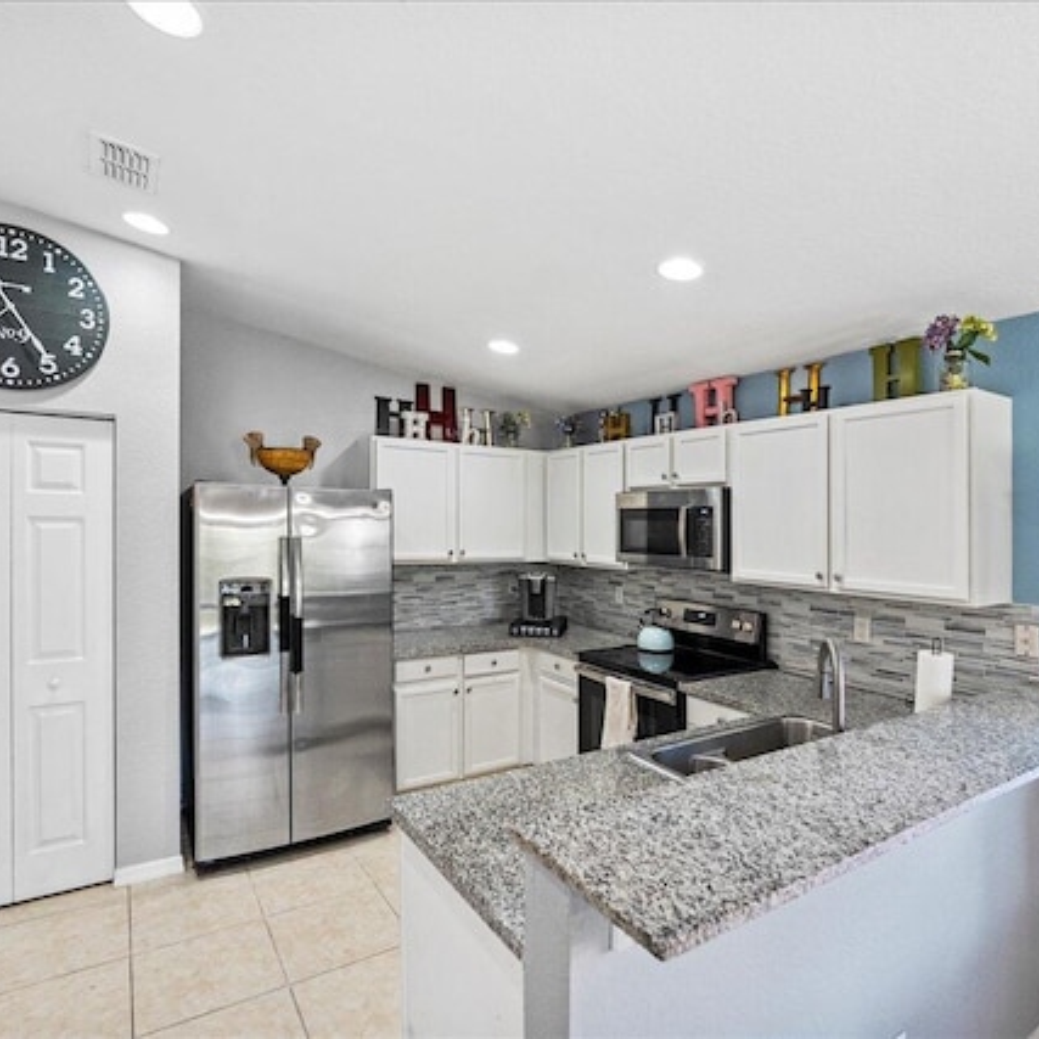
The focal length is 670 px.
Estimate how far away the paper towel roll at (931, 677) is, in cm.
235.5
